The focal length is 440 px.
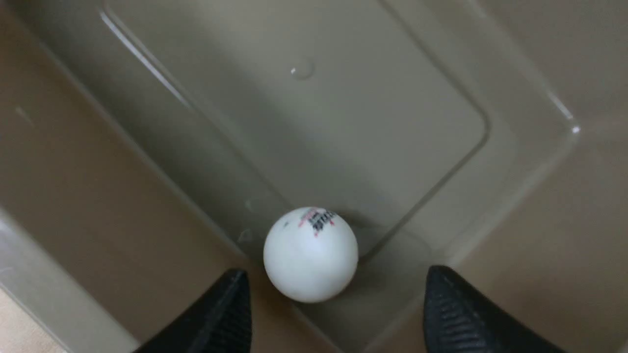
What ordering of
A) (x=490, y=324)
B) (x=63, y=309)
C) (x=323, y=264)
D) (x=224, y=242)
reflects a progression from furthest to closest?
(x=224, y=242), (x=323, y=264), (x=63, y=309), (x=490, y=324)

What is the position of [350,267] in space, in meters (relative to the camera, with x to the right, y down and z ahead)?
(0.010, 0.031, 0.165)

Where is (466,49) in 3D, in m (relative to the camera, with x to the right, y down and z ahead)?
(0.068, -0.064, 0.213)

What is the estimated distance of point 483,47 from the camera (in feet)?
0.70

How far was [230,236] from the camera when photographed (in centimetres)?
20.1

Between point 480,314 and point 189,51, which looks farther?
point 189,51

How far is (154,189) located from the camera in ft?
0.60

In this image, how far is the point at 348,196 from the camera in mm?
207

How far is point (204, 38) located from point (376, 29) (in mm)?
79

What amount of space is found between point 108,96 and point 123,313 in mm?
117

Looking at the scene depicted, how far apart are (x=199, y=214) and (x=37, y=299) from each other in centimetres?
9.5

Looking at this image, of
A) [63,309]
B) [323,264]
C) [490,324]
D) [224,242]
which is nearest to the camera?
[490,324]

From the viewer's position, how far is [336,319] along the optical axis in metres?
0.21

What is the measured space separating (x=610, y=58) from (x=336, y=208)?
13.9 centimetres

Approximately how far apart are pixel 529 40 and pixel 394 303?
14.2 centimetres

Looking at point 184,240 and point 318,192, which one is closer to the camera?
point 184,240

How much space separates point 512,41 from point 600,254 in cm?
10.6

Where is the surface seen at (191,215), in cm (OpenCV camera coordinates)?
(-5.7, 1.4, 19.2)

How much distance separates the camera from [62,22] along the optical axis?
0.19 meters

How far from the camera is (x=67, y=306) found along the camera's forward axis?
0.10m

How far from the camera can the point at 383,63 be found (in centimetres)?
20.9

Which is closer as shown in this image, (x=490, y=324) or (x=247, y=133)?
(x=490, y=324)

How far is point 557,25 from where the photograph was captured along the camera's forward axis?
20.5cm
